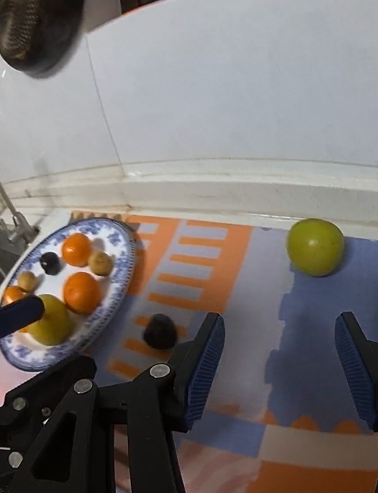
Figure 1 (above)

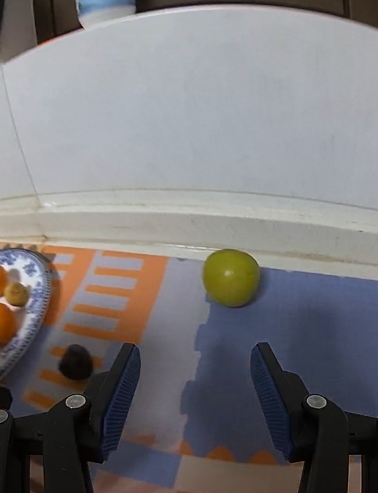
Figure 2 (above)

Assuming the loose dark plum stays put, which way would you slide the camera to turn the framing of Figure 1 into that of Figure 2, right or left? right
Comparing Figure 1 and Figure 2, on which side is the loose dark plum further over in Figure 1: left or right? right
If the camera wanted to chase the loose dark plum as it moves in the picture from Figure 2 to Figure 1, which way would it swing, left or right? right
